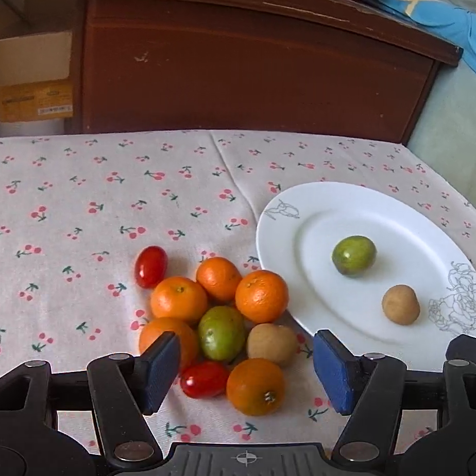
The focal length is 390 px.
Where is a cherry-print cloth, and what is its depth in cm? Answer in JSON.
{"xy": [16, 247], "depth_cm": 23.4}
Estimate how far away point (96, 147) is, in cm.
33.6
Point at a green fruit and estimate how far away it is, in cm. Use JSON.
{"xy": [222, 333], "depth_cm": 20.2}
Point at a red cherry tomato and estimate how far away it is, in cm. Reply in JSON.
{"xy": [205, 379], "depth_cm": 18.7}
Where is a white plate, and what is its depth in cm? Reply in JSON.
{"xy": [300, 228], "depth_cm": 30.2}
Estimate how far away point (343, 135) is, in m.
0.482
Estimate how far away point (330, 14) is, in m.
0.347
